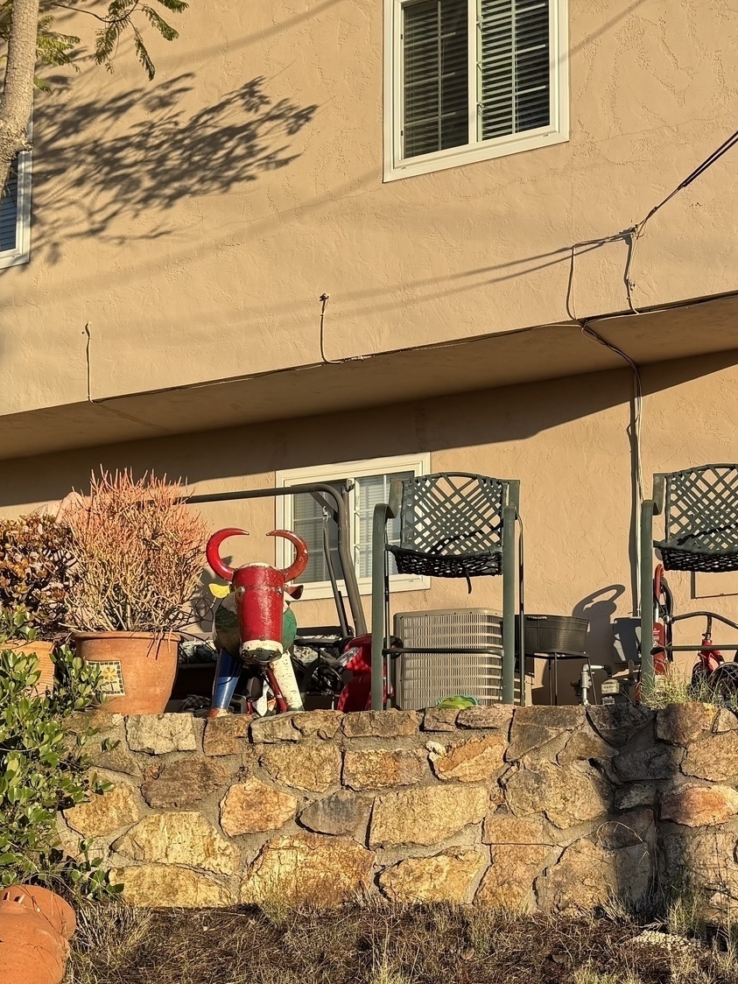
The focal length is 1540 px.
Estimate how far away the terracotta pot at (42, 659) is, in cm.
750.4
